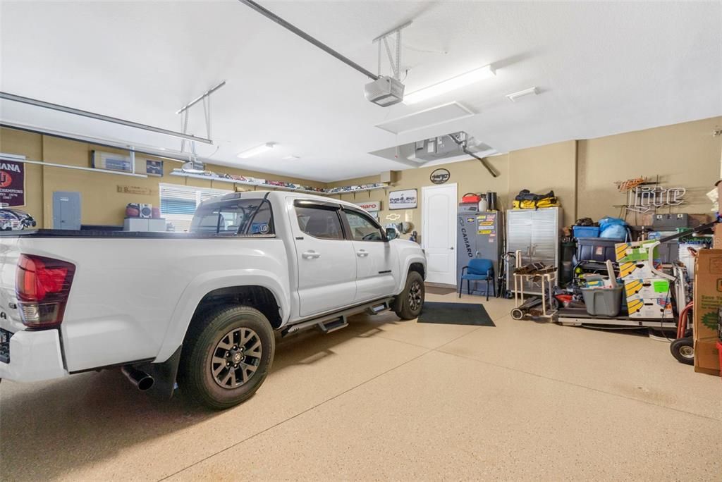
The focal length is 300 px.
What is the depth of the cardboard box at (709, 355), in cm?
276.2
